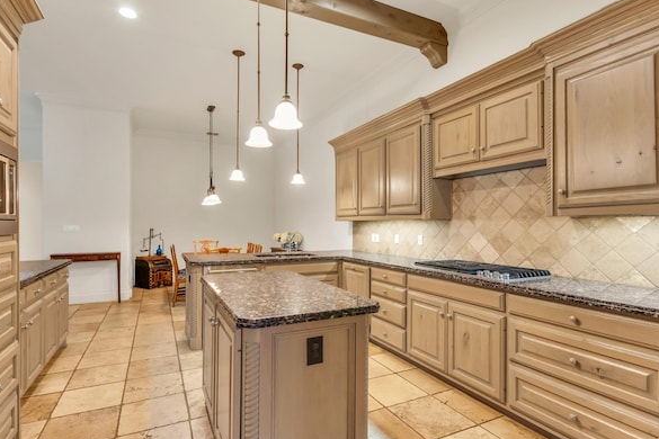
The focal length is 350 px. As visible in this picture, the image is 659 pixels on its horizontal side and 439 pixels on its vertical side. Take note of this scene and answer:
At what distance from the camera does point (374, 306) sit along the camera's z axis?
5.15ft

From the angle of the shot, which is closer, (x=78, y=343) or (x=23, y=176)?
(x=78, y=343)

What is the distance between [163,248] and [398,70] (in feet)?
18.4

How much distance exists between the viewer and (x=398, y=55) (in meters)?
3.89

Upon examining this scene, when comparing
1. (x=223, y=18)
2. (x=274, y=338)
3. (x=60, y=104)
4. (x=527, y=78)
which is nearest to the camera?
(x=274, y=338)

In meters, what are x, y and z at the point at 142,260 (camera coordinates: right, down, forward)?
(-3.45, 0.76, 6.39)

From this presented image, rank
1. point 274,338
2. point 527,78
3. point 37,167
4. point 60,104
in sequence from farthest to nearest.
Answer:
point 37,167, point 60,104, point 527,78, point 274,338

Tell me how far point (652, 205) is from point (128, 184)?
612 cm

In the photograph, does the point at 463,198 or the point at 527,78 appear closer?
the point at 527,78

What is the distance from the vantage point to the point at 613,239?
2.22 m

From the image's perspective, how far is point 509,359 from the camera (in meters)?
2.20

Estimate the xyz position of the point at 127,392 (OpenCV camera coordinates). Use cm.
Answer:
(-149, 127, 255)

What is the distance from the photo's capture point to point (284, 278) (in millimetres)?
2284

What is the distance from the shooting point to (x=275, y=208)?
8108 mm

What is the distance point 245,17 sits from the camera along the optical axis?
315cm

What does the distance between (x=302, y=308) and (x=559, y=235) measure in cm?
201

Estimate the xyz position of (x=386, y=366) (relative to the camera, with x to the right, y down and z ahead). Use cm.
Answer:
(49, 127, 306)

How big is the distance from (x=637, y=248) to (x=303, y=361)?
205cm

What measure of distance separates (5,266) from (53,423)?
1140mm

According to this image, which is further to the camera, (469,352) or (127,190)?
(127,190)

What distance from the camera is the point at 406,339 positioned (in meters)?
3.05

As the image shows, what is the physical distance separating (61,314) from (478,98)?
4.09 meters

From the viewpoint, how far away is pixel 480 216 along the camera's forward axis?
3089mm
